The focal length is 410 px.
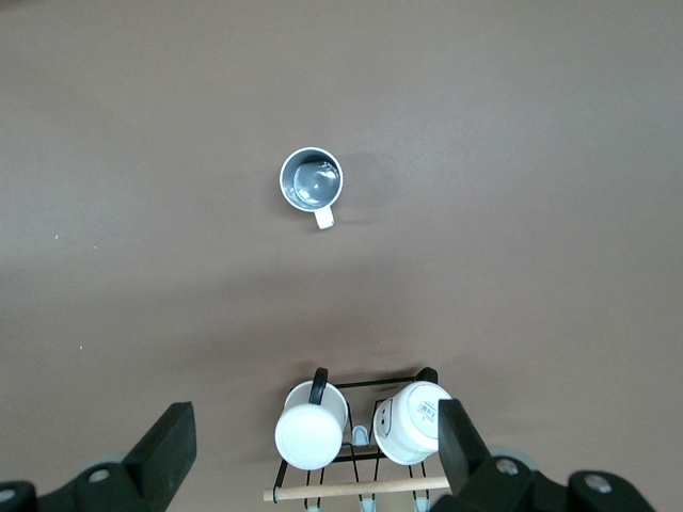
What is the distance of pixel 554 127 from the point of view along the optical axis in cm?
60.5

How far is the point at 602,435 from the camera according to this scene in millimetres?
665

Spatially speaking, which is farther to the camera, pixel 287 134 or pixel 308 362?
pixel 308 362

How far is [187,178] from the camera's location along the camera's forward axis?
2.089 feet

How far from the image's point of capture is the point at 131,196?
0.64 metres

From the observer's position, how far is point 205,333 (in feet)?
2.19

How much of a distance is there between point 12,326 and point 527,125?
882 mm

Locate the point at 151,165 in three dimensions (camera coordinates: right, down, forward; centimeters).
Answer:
(-29.9, -14.2, 63.6)

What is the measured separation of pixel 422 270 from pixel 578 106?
1.089ft

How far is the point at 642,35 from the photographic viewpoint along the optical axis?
0.58 metres

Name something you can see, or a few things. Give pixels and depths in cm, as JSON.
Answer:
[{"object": "rack", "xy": [352, 453], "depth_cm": 64.3}]

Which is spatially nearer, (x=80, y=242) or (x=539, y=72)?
(x=539, y=72)

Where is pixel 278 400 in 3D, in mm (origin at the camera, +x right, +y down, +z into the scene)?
(-109, 235, 678)

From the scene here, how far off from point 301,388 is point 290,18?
53.8cm

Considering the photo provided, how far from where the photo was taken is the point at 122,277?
66.1cm

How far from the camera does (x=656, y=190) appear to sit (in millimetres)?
611

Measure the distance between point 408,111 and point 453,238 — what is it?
20.2 centimetres
